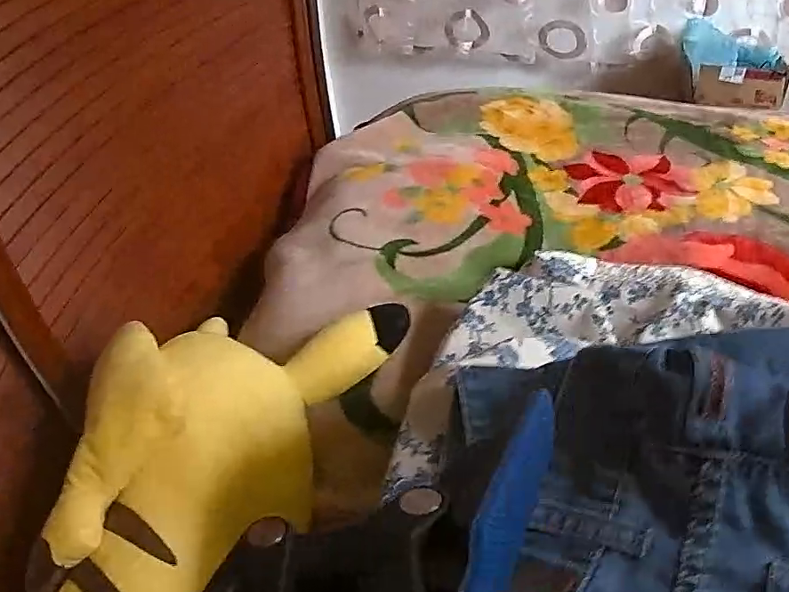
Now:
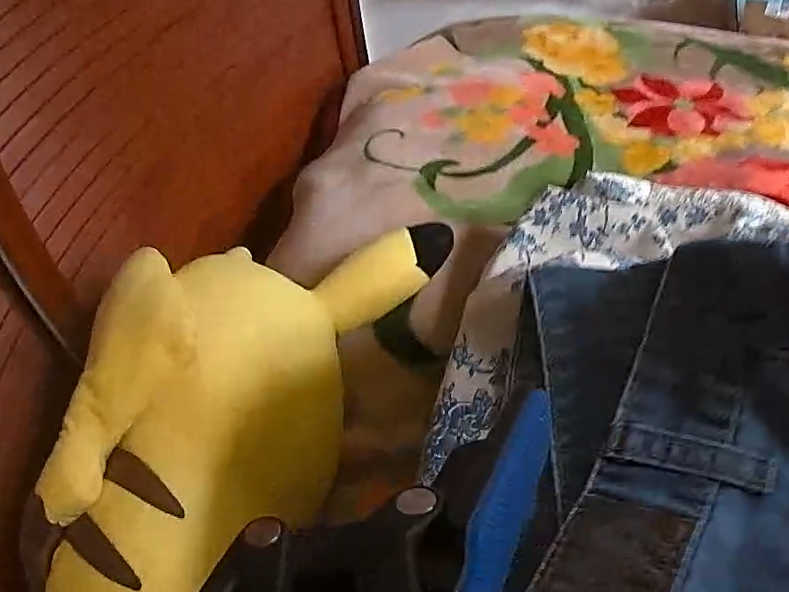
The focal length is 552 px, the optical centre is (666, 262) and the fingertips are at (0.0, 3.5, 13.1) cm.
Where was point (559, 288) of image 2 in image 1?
[481, 388]
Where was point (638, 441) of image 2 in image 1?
[541, 513]
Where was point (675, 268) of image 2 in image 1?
[574, 372]
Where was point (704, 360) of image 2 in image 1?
[594, 449]
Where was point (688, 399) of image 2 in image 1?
[581, 480]
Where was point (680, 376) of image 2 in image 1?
[574, 462]
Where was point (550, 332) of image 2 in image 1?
[472, 423]
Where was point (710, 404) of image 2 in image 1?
[598, 484]
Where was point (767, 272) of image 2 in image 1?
[644, 380]
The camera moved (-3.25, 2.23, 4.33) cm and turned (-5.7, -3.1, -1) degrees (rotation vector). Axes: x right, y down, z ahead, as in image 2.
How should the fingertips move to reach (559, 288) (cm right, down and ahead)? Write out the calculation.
Match in image 1: (481, 388)
Lens distortion: too large to triangulate
Depth ~ 22.0 cm
Right of the camera = (x - centre x) * depth / focal length = (559 - 666) * 22.0 / 552 = -4.3 cm
Down from the camera = (y - centre y) * depth / focal length = (288 - 262) * 22.0 / 552 = 1.0 cm
From the fingertips = (right, down, depth) - fingertips = (-4.3, 1.0, 22.0) - (0.0, 3.5, 13.1) = (-4.3, -2.5, 8.9) cm
Would closing now pinch that exact spot? no
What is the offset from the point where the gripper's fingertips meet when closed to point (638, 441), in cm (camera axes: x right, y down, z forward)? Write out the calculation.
Match in image 1: (541, 513)
Lens distortion: too large to triangulate
Depth ~ 17.8 cm
Right of the camera ~ -0.9 cm
Down from the camera ~ 6.0 cm
From the fingertips = (right, down, depth) - fingertips = (-0.9, 6.0, 17.8) - (0.0, 3.5, 13.1) = (-0.9, 2.5, 4.7) cm
Would closing now pinch that exact spot? no
